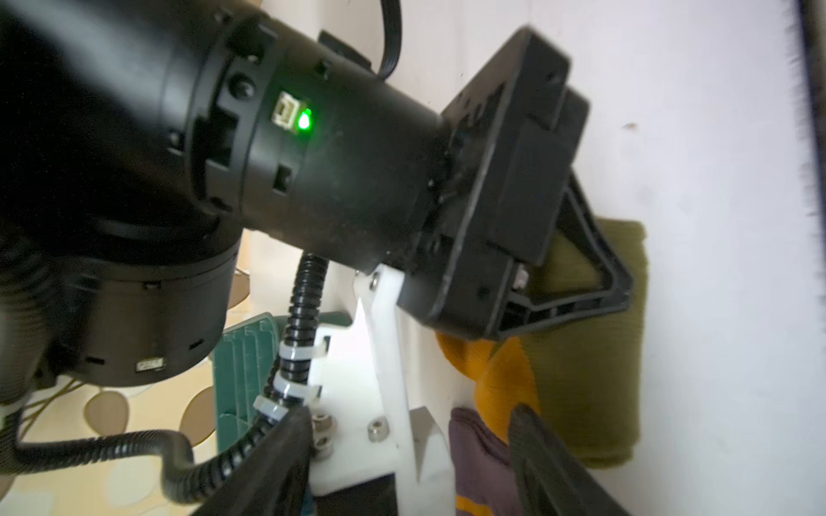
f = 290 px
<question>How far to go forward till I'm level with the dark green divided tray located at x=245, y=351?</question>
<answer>Roughly 9.2 in.</answer>
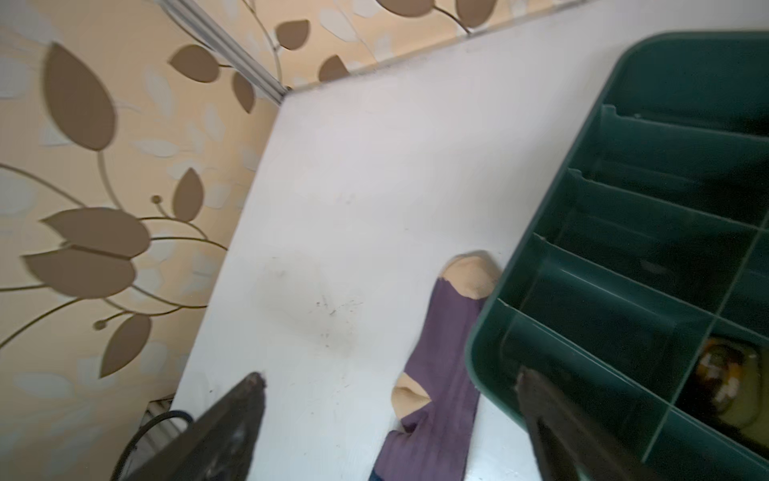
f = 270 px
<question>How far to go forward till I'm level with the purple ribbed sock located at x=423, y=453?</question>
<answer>Roughly 3.4 in.</answer>
